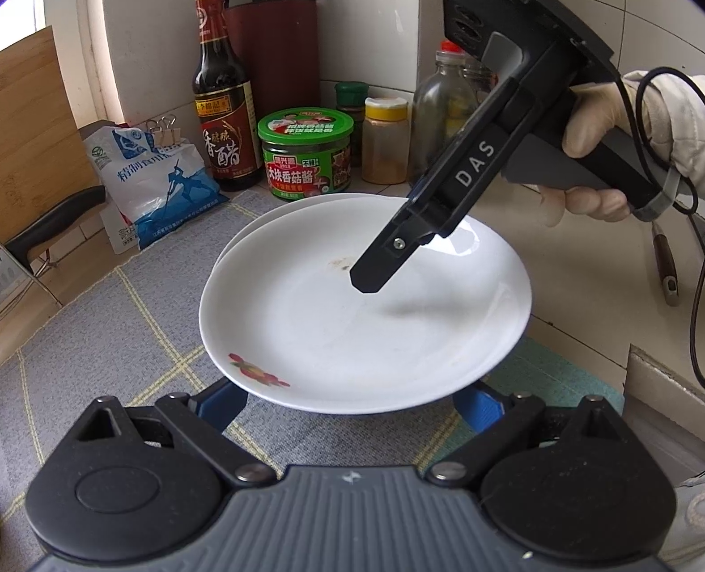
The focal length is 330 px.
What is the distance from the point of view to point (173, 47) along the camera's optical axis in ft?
0.973

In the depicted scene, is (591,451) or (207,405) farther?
(207,405)

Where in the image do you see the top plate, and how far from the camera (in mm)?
(319, 325), 176 mm

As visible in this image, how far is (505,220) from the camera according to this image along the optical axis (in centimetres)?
32.8

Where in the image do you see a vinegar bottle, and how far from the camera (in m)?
(222, 107), 0.301 m

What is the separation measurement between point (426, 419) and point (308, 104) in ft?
1.293

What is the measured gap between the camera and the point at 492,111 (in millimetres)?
109

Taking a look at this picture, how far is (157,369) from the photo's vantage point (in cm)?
20.2

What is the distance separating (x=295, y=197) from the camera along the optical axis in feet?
1.127

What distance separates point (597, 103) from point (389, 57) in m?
0.277

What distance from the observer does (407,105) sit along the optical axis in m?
0.325

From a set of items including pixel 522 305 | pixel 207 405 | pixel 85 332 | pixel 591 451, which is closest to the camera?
pixel 591 451

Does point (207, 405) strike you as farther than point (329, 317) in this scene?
No

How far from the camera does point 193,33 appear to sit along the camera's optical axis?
0.997ft

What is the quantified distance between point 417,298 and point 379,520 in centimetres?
14.6

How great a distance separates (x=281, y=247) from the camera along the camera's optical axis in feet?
0.685

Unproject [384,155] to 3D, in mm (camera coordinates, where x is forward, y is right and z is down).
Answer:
(354, 35, -147)

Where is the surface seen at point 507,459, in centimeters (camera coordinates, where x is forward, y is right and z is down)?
(5.9, 3.3, 3.7)

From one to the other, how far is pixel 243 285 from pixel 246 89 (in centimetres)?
25.7
